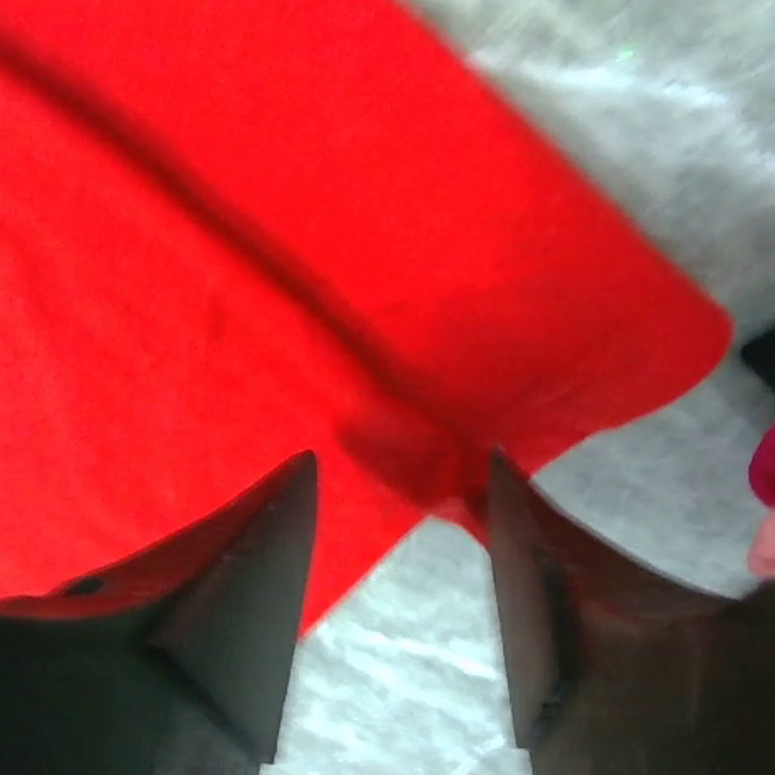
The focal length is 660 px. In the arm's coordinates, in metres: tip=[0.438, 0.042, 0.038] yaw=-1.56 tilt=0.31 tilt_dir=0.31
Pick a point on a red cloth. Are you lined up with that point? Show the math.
Red cloth: pixel (204, 236)
Where the gripper would land: (407, 426)
Gap right in the picture ≈ -0.045 m
Gap up in the picture ≈ 0.046 m
Picture right, in the arm's axes = (cos(yaw), sin(yaw)) = (cos(-1.56), sin(-1.56)) = (0.011, -1.000)
Picture up, in the arm's axes = (-sin(yaw), cos(yaw)) = (1.000, 0.011)
Move = gap right · picture right + gap up · picture up = -0.045 · (0.011, -1.000) + 0.046 · (1.000, 0.011) = (0.046, 0.046) m
New position = tip + move = (0.438, 0.042) + (0.046, 0.046) = (0.484, 0.088) m
Distance to move = √(0.046² + 0.046²) = 0.065 m
Lined up (within 0.02 m)? 0.065 ≥ 0.02, so no
